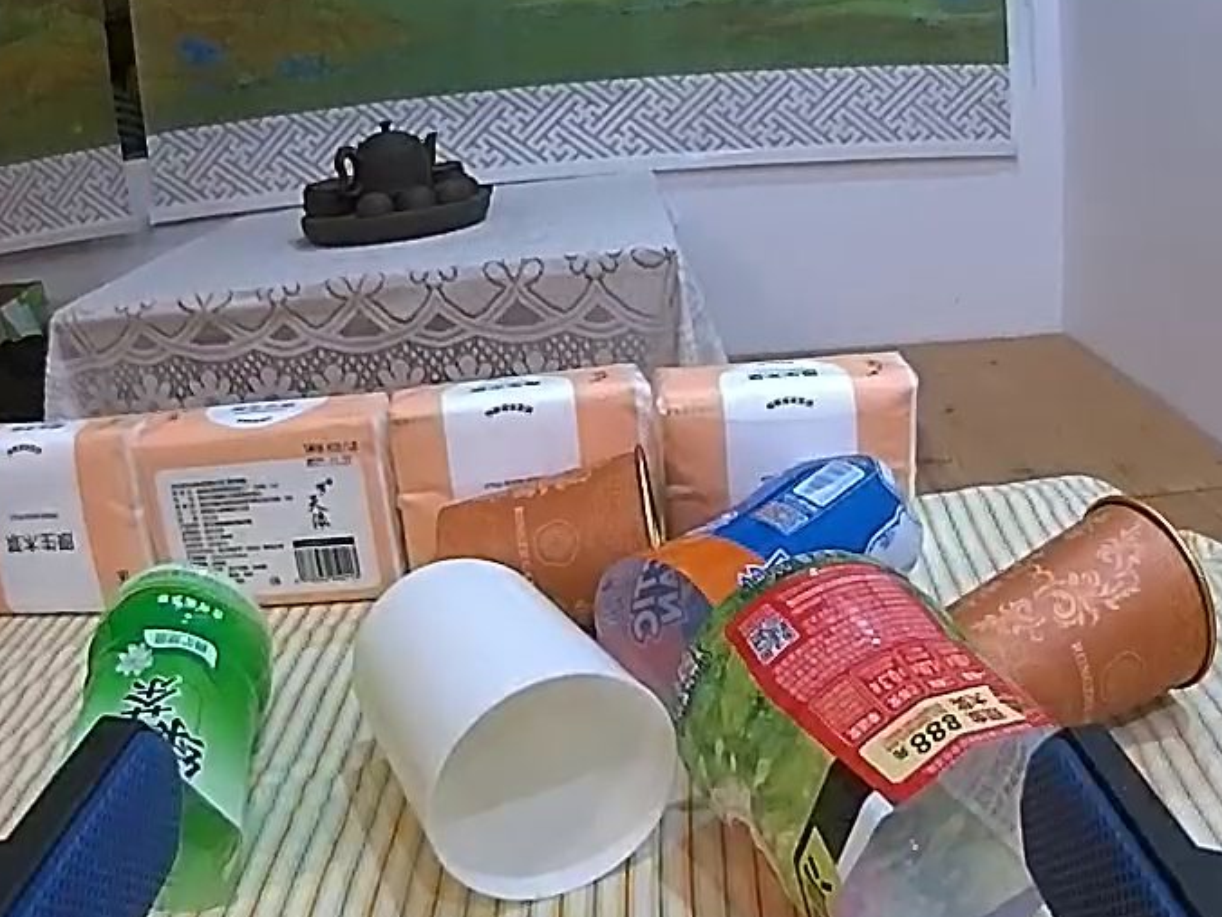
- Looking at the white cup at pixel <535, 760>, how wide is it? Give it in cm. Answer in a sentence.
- The white cup at pixel <535, 760> is approximately 6.8 cm in width.
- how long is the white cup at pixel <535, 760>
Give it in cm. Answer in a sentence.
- At its longest, the white cup at pixel <535, 760> measures roughly 11.3 cm.
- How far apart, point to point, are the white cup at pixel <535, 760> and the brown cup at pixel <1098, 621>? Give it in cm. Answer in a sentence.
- The white cup at pixel <535, 760> and the brown cup at pixel <1098, 621> sit about 17.7 cm from each other.
